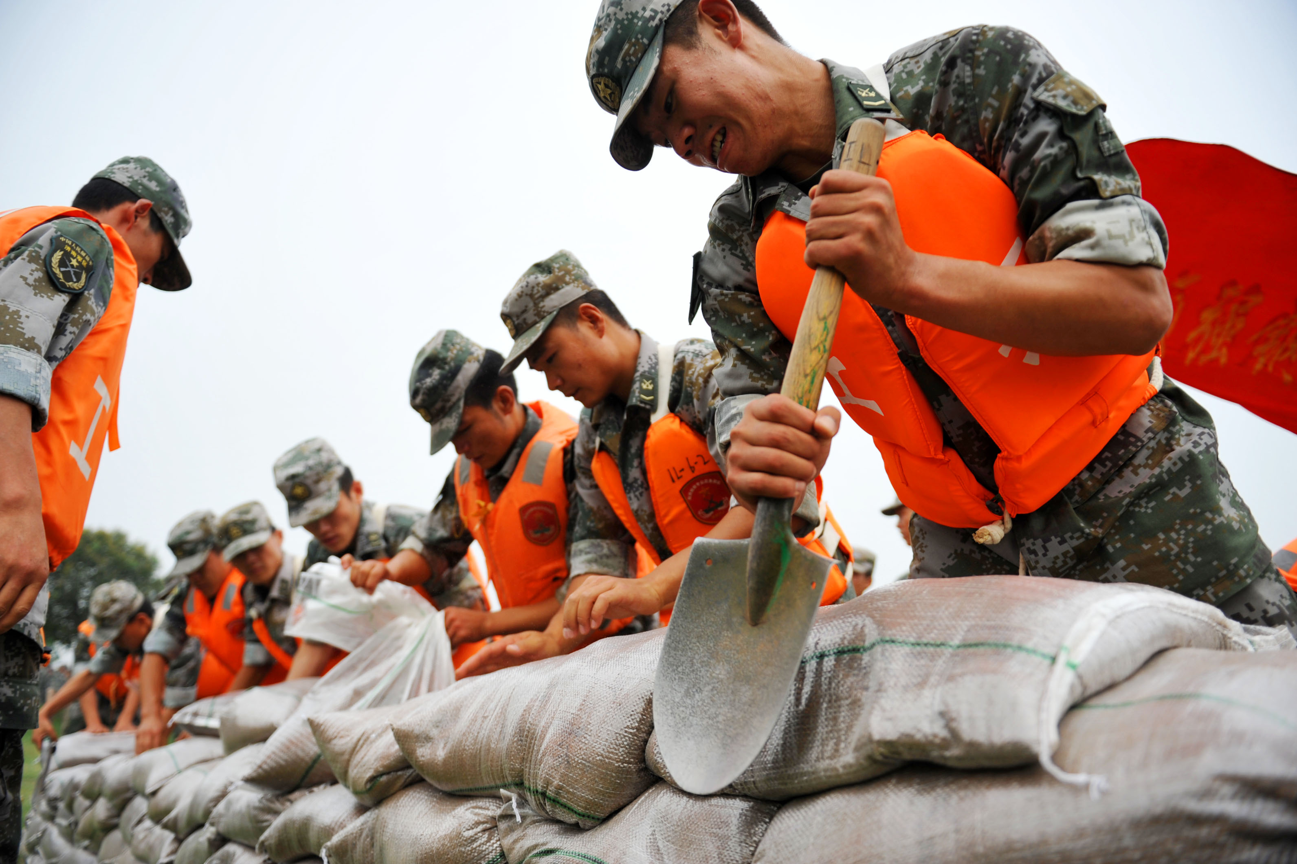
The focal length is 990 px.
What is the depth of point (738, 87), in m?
1.008
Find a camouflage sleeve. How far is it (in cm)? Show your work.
Pixel: (1033, 140)
Opposite edges: (926, 39), (1162, 265)
Apparent size = sqrt((1162 - 926)**2 + (265 - 39)**2) = 327 px
Real size ~ 29.0 cm
Depth = focal length * real size / apparent size = 990 * 29.0 / 327 = 87.8 cm
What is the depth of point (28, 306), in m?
1.284
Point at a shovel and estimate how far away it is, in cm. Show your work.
Pixel: (751, 587)
Opposite edges: (694, 789), (871, 120)
Apparent size = sqrt((871 - 694)**2 + (789 - 120)**2) = 692 px
Real size ~ 59.7 cm
Depth = focal length * real size / apparent size = 990 * 59.7 / 692 = 85.4 cm
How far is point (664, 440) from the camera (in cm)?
176.6
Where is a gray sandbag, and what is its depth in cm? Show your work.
Pixel: (960, 675)
Opposite edges: (649, 763), (1214, 607)
Apparent size = sqrt((1214 - 649)**2 + (763 - 607)**2) = 586 px
Real size ~ 44.6 cm
Depth = focal length * real size / apparent size = 990 * 44.6 / 586 = 75.3 cm
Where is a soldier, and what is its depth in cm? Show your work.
Pixel: (628, 457)
Opposite edges: (566, 250), (663, 609)
Apparent size = sqrt((663 - 566)**2 + (609 - 250)**2) = 372 px
Real size ~ 71.5 cm
Depth = focal length * real size / apparent size = 990 * 71.5 / 372 = 190.3 cm
